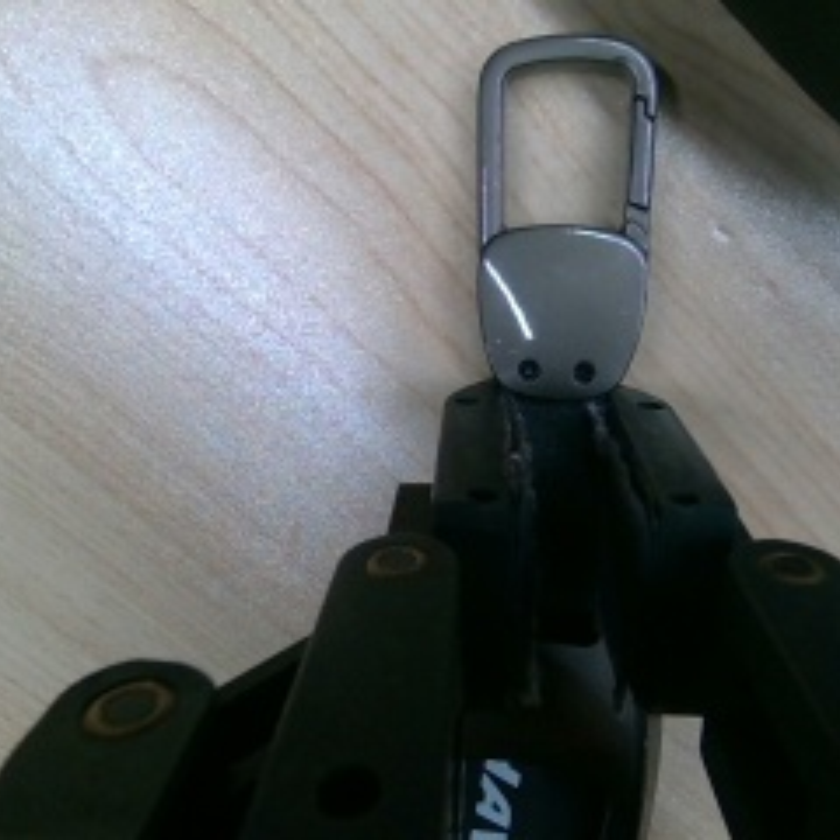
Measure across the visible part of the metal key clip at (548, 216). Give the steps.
Physical size ≈ 2.1 cm
Edge pixels: (482, 215), (650, 218)
Size in pixels = √((650 − 482)² + (218 − 215)²) = 168 px
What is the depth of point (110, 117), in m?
0.10
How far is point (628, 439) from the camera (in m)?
0.08
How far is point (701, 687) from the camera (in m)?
0.08
